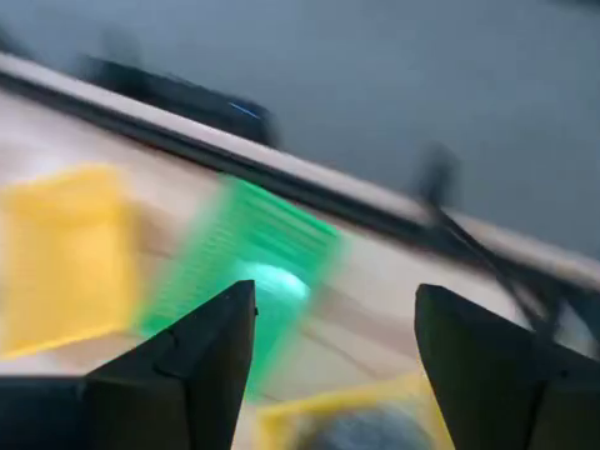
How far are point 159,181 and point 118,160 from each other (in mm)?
58

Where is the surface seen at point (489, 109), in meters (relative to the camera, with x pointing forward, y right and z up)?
(0.995, 0.462, 0.282)

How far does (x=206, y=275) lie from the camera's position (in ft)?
1.178

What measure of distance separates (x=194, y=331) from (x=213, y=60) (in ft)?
3.737

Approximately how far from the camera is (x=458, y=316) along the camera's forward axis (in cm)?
8.2

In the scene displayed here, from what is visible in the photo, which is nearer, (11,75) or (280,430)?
(280,430)

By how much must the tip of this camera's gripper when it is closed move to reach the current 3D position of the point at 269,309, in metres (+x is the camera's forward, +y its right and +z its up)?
(0.270, -0.038, -0.060)

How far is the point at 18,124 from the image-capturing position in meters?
0.478

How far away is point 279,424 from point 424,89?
0.927 meters

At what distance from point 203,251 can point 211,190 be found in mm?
101

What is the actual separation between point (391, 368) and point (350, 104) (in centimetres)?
79.0

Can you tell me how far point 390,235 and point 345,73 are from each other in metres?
0.775

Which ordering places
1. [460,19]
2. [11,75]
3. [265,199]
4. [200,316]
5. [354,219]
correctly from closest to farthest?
1. [200,316]
2. [265,199]
3. [354,219]
4. [11,75]
5. [460,19]

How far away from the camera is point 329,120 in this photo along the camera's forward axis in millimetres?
1012

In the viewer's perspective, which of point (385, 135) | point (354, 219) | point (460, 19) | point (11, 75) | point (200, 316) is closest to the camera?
point (200, 316)

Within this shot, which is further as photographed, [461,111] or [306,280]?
[461,111]

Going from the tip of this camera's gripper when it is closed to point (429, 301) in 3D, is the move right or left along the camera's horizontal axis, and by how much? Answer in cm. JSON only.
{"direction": "right", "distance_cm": 2.0}

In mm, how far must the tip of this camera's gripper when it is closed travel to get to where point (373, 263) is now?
289

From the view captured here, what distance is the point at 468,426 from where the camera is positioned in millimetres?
78

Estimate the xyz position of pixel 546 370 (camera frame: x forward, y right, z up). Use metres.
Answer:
(0.061, 0.037, -0.022)

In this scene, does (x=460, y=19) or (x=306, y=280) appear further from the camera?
(x=460, y=19)

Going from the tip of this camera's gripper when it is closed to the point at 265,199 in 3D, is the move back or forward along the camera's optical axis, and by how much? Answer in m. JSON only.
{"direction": "forward", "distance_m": 0.246}

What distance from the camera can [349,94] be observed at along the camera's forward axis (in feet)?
3.380

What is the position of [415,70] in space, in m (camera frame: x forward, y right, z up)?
(1.043, 0.296, 0.395)

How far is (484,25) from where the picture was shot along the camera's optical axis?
1.088m

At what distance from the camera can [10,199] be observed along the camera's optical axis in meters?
0.367

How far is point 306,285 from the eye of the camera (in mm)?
384
